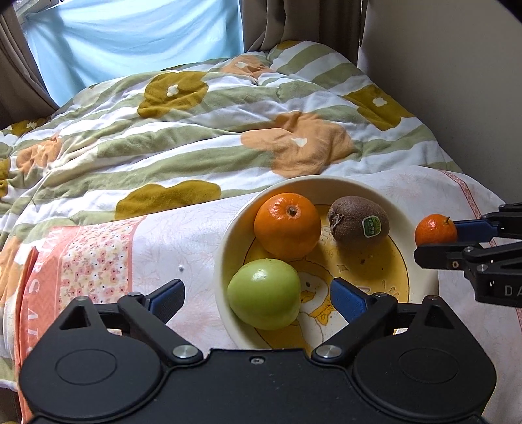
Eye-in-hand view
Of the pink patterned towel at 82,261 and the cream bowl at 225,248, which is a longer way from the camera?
pink patterned towel

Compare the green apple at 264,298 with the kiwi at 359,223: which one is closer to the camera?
green apple

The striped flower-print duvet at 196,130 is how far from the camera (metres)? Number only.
0.608

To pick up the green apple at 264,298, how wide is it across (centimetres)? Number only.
5.1

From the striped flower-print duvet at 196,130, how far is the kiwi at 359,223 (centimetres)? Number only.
54.8

